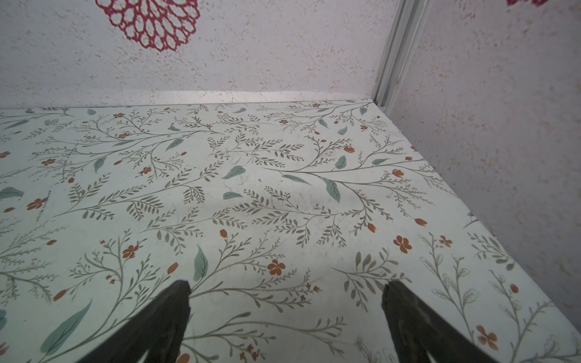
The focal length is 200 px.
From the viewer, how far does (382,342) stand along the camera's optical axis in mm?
148

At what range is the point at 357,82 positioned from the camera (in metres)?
0.466

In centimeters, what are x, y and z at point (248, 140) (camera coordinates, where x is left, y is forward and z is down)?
(6.3, 32.4, -5.2)

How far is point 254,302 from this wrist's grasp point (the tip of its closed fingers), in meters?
0.088

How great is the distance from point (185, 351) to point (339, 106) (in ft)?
1.341

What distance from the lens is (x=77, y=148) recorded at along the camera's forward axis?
298 mm

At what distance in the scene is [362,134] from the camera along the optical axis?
1.127ft

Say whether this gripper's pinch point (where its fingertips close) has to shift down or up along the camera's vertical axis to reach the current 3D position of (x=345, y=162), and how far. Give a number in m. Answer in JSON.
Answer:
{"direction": "up", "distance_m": 0.068}

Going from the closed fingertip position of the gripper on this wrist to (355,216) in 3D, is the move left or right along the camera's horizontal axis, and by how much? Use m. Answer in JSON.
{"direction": "right", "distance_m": 0.075}

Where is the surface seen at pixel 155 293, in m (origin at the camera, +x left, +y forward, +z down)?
(0.110, 0.168, 0.091)

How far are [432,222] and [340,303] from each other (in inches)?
5.39

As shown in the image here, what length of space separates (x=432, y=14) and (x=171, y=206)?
48.2 cm

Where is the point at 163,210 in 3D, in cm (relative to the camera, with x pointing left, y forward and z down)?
(13.9, 22.6, 3.6)

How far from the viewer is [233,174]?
27.0 centimetres

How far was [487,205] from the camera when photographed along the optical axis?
0.268 metres

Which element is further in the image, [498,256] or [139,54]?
[139,54]

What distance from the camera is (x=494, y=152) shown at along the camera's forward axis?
0.254 meters

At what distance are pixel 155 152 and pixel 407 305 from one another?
0.335 meters

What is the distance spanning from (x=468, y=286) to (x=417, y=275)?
42 mm

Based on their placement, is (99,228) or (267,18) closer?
(99,228)

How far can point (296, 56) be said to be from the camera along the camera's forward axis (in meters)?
0.422

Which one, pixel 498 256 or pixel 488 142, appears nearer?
pixel 498 256

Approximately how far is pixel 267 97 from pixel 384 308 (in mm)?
432

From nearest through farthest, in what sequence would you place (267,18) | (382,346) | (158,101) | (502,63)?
(382,346) < (502,63) < (267,18) < (158,101)

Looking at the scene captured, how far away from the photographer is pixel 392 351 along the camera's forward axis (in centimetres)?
14.5

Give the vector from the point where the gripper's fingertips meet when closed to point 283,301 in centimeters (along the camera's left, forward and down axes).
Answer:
(0.3, 7.1, 4.6)

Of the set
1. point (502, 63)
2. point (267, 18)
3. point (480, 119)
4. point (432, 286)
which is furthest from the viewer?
point (267, 18)
